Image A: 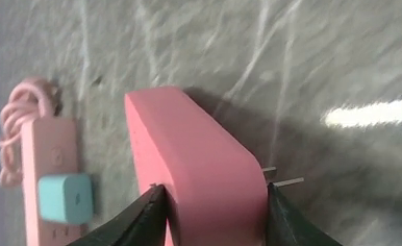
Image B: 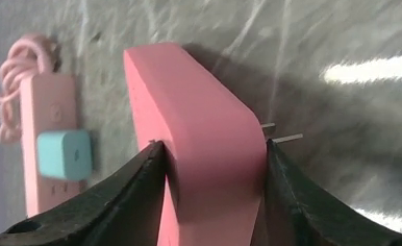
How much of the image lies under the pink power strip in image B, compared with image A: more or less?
more
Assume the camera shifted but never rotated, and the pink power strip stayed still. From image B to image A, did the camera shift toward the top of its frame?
yes
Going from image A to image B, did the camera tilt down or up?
down
